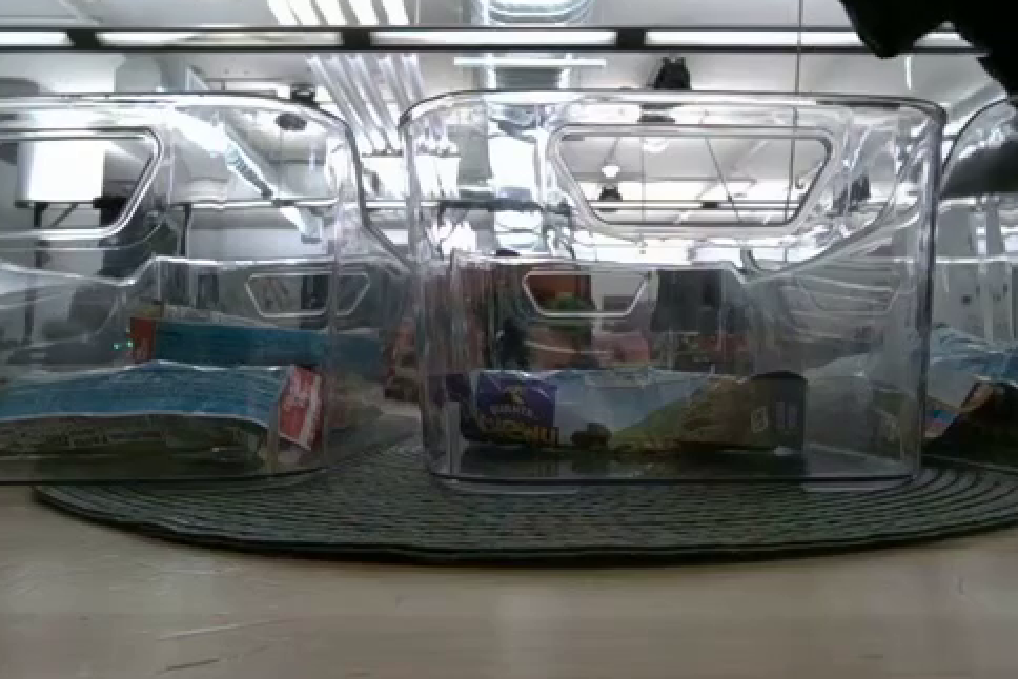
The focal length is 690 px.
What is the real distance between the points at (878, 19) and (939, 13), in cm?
3.4
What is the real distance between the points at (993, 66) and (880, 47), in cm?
5.7
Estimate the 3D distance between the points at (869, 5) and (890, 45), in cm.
4.1
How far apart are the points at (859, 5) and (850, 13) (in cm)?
0.6
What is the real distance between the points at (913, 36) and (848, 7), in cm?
4.6
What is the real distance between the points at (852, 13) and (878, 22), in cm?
1.4
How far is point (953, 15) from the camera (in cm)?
29.4
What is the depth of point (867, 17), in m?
0.337
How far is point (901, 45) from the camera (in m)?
0.366
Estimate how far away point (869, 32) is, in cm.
35.2
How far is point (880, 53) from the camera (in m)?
0.366
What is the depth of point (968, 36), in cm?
30.6
